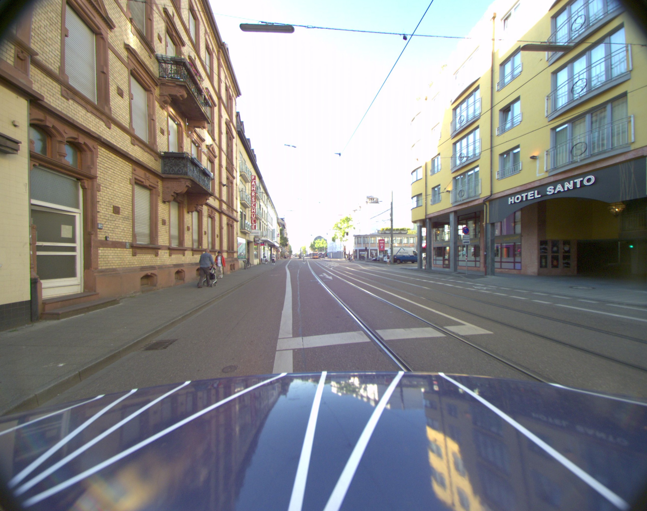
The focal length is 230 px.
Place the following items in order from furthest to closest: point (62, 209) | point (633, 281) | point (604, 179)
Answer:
point (633, 281), point (604, 179), point (62, 209)

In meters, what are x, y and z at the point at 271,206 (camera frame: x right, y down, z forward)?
(-12.46, -12.05, 53.60)

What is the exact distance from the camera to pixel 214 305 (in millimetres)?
8008

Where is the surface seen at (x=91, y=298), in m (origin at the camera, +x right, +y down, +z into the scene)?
(-6.13, 1.07, 5.98)

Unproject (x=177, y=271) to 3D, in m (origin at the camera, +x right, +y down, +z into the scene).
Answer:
(-6.67, 0.60, 10.25)

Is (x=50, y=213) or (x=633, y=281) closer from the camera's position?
(x=50, y=213)

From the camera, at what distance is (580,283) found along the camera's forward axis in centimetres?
1154

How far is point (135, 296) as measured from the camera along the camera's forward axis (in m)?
7.60

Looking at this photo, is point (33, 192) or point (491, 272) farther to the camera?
point (491, 272)

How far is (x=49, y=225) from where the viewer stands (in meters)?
5.42

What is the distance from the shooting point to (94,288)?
20.0ft

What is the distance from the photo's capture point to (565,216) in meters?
14.8

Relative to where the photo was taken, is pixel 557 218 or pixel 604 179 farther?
pixel 557 218

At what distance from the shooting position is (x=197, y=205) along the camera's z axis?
37.3 ft

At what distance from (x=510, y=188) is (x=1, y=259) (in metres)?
19.5

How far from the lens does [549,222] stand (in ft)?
48.1

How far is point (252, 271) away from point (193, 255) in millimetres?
9739

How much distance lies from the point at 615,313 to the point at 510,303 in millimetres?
2345

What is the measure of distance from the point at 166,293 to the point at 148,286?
0.73 m

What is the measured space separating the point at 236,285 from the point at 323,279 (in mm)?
5581

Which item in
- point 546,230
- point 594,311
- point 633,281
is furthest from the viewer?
point 546,230

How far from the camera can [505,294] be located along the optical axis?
9280 millimetres

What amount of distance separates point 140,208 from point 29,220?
11.9ft
